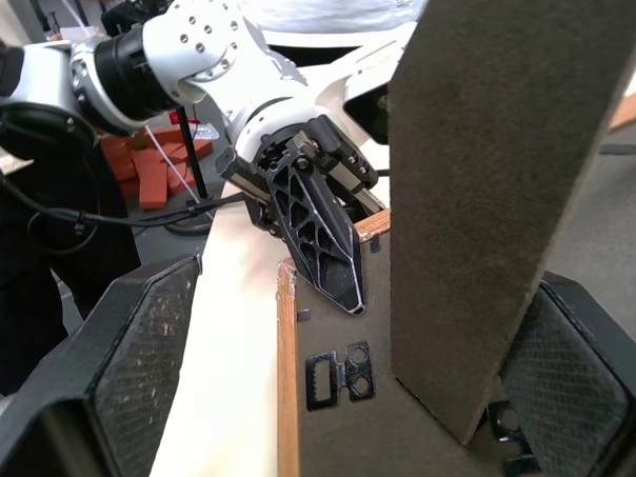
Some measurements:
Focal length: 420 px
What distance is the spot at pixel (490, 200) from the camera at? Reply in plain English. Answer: The camera is separated from the spot at pixel (490, 200) by 6.6 centimetres.
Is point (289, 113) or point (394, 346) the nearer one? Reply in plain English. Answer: Depth-wise, of point (289, 113) and point (394, 346), the nearer is point (394, 346).
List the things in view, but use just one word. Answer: Robot
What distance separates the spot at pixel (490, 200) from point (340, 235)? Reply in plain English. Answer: The spot at pixel (490, 200) and point (340, 235) are 9.9 centimetres apart.
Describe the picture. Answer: A white robot arm with a black gripper reaches toward a wood-edged dark board with black metal hardware on it, while a dark brown panel stands upright in front of the camera.
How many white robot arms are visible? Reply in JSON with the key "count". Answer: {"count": 1}
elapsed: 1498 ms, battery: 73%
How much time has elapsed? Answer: The elapsed time is 1498 ms.
